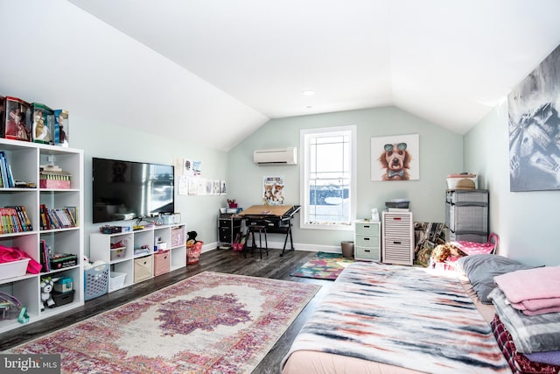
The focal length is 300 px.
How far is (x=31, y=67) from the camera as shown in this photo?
2.76 metres

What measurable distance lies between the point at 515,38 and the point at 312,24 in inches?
59.5

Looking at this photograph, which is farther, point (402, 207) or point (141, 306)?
point (402, 207)

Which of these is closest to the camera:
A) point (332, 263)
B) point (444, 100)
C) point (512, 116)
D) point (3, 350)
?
point (3, 350)

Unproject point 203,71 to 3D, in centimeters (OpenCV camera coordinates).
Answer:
(-94, -142, 375)

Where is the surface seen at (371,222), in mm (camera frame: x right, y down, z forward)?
(1515, 595, 5051)

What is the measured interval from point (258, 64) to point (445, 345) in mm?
3192

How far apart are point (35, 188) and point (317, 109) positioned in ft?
14.1

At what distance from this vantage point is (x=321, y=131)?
5.88 metres

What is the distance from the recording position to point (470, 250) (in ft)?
10.7

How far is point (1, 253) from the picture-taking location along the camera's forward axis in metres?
2.62

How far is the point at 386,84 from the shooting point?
4.26 m

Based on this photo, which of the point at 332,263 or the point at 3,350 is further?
the point at 332,263

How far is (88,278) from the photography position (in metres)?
3.30

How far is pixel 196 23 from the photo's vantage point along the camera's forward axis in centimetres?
266

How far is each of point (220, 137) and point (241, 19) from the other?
3.38 metres

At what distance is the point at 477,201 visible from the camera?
3635 millimetres

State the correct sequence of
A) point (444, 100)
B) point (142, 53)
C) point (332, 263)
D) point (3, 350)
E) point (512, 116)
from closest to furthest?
point (3, 350)
point (512, 116)
point (142, 53)
point (444, 100)
point (332, 263)

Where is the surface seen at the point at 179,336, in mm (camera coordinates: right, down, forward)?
(-808, 1206, 2457)

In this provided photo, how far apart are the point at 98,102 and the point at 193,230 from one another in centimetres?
273

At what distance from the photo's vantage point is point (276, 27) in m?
2.73

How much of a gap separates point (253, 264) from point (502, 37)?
4.06 meters
